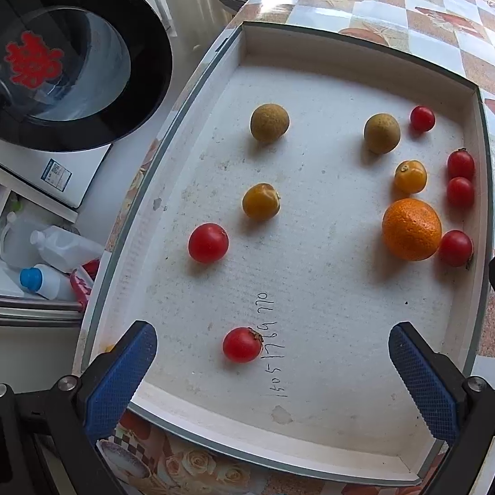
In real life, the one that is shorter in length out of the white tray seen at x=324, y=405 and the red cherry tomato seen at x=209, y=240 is the red cherry tomato.
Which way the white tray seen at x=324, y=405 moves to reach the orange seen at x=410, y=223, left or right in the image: right.
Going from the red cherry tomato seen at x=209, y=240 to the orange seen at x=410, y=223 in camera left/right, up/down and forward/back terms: 109mm right, 9mm up and 17mm back.
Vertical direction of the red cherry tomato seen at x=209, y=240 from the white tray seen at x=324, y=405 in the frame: up
